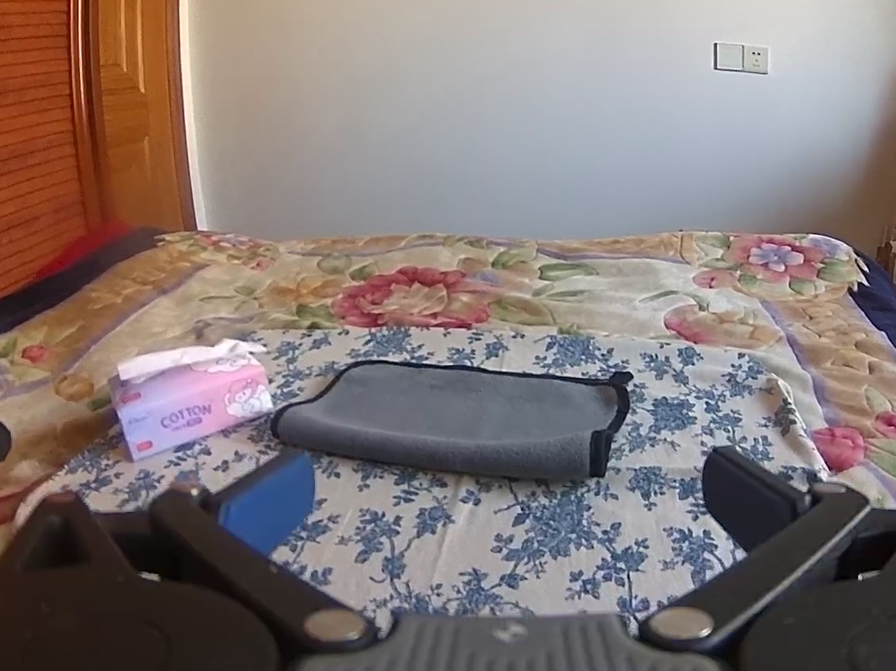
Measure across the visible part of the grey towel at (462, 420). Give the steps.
True size ≈ 30.2 cm
Edge pixels: (278, 411), (619, 428)
Size in pixels = √((619 - 278)² + (428 - 411)²) = 341 px
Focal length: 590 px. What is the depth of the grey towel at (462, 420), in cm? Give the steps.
Distance = focal length · true size / size in pixels = 590 · 30.2 / 341 = 52.3 cm
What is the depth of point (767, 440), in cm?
48.5
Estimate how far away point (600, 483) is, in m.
0.443
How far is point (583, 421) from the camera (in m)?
0.515
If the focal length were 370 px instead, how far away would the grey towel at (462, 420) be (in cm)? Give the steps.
Distance = focal length · true size / size in pixels = 370 · 30.2 / 341 = 32.8 cm
